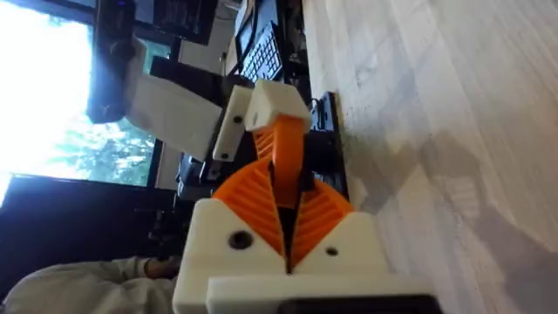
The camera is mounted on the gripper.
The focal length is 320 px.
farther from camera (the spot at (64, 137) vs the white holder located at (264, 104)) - the spot at (64, 137)
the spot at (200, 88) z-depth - 35 centimetres
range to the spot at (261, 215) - 16 centimetres
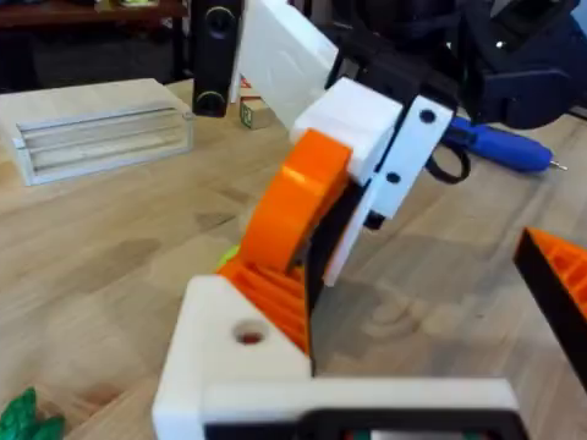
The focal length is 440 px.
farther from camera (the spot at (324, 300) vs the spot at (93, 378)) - the spot at (324, 300)
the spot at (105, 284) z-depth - 37 centimetres
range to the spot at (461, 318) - 39 centimetres
